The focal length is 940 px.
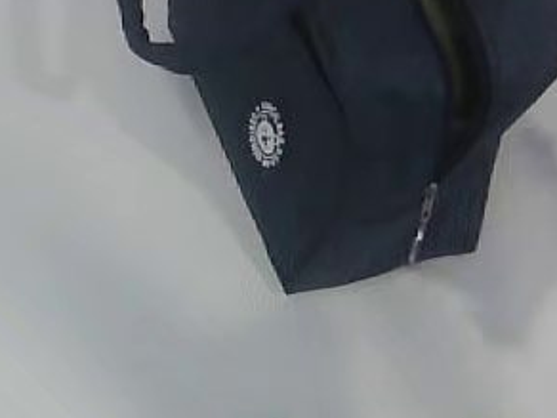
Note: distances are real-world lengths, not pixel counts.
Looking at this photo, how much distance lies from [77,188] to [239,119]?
0.115 metres

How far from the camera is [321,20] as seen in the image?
402 millimetres

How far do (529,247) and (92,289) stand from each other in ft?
0.864

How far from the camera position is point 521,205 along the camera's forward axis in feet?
1.929

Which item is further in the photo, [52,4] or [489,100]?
[52,4]

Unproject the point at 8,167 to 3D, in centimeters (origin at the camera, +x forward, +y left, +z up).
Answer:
(57.7, 15.9, 2.4)

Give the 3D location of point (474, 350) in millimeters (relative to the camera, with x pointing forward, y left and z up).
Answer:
(536, -114, -82)

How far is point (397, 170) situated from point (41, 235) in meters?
0.235

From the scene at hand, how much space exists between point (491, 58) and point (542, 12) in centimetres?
3.2

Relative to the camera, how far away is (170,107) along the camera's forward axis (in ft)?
1.992

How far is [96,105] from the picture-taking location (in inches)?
23.76

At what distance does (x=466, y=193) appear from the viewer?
1.556 ft

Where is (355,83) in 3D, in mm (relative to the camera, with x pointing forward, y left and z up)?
(393, -32, 53)

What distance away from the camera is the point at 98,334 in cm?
52.7

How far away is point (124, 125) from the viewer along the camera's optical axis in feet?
1.961

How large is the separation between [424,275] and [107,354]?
0.188 meters

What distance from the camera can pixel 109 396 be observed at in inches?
20.08

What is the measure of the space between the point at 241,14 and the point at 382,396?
8.65 inches

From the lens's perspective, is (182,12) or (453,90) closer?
(453,90)

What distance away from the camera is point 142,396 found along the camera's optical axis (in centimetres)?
51.1
